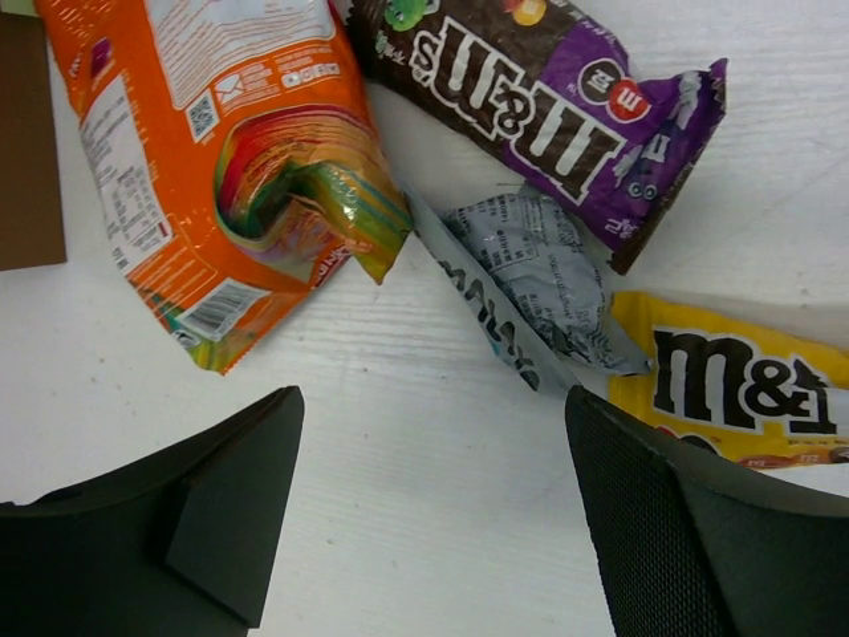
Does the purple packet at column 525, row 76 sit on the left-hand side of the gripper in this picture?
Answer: No
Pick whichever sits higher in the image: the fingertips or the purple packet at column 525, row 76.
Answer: The purple packet at column 525, row 76
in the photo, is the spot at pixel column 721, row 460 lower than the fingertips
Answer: Yes
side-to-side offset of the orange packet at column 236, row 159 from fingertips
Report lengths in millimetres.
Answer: Left by 56 mm
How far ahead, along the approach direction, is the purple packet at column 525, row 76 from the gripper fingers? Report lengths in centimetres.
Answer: 6.3 cm
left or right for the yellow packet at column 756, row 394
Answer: Right
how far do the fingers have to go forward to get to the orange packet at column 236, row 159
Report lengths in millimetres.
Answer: 52 mm
